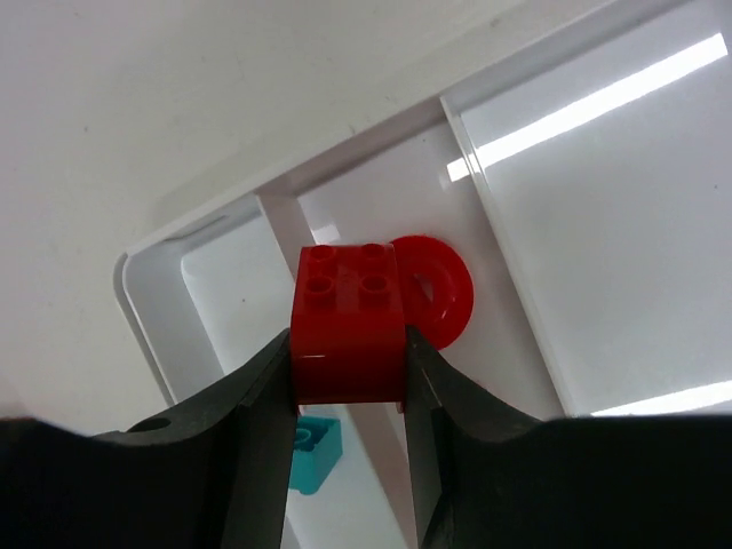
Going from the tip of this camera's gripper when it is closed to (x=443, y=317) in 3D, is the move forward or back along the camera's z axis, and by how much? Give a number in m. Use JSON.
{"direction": "forward", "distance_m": 0.029}

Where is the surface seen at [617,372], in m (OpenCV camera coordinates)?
(0.099, 0.037, 0.178)

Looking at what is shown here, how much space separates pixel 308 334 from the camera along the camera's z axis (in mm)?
128

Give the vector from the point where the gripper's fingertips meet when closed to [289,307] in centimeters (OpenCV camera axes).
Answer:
(-3.3, -0.5, 7.0)

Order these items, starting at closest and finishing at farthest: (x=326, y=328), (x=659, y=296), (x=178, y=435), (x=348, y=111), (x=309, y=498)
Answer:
(x=178, y=435)
(x=326, y=328)
(x=659, y=296)
(x=348, y=111)
(x=309, y=498)

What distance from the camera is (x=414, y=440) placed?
105mm

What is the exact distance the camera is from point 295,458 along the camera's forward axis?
0.197m

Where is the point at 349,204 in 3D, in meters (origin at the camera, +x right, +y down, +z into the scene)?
(-0.008, -0.032, 0.199)

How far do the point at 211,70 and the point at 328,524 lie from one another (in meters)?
0.236

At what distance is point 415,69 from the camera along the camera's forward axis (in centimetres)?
18.3

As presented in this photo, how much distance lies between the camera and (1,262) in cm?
28.9

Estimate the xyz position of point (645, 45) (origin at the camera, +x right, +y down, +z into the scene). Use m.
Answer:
(0.096, -0.080, 0.154)

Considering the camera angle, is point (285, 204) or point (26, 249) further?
point (26, 249)

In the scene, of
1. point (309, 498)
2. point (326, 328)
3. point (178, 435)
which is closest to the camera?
point (178, 435)

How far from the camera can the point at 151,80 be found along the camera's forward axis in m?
0.224

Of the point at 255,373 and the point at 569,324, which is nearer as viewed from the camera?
the point at 255,373

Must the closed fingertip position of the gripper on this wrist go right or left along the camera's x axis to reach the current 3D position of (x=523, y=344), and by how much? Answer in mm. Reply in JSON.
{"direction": "right", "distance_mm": 70}

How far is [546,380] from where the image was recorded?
0.187 m

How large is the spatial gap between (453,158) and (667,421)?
0.160 m

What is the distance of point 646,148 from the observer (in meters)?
0.160

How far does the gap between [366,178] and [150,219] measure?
4.98 inches

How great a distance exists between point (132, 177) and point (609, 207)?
0.230 m

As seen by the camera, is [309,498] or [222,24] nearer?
[222,24]

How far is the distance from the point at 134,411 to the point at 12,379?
10.9 centimetres

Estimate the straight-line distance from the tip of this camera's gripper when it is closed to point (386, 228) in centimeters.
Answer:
6.4

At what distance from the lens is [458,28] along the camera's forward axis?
175 mm

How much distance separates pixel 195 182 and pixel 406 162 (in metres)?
0.111
